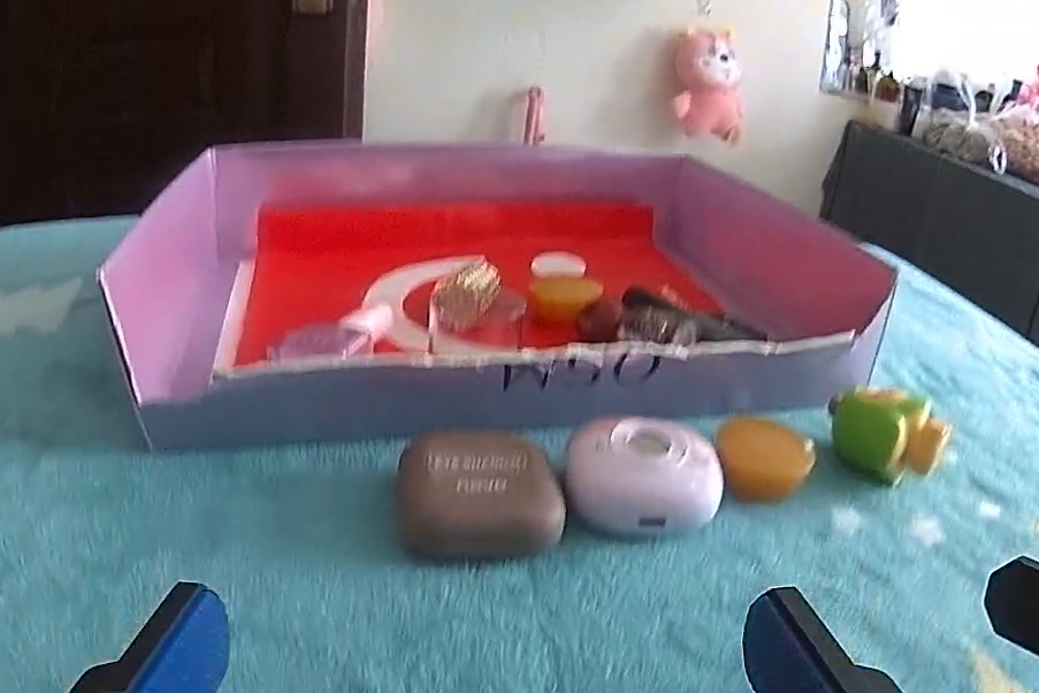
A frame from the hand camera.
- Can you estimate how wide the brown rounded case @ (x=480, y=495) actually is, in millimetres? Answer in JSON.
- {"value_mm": 49}
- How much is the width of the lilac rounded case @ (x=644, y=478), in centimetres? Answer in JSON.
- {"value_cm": 5.0}
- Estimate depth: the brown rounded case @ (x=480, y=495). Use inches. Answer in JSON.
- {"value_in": 8.0}
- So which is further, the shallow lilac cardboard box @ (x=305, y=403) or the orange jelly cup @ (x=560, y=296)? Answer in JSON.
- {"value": "orange jelly cup"}
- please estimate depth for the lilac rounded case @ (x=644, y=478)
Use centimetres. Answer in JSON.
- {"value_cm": 20.9}
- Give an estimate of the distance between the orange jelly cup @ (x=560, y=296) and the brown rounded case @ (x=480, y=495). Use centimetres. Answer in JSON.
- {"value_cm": 16.4}
